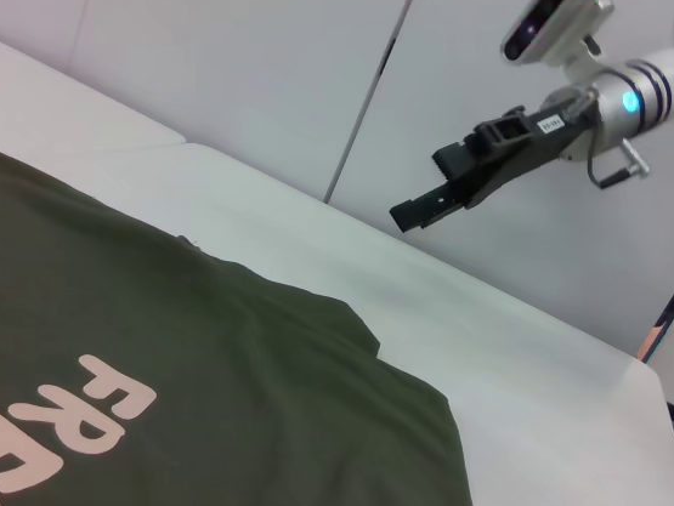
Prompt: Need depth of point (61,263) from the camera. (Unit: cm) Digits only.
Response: 47.0

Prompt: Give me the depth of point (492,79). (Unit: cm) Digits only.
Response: 77.9

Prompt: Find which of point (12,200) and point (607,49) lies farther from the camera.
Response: point (607,49)

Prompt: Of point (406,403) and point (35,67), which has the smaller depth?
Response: point (406,403)

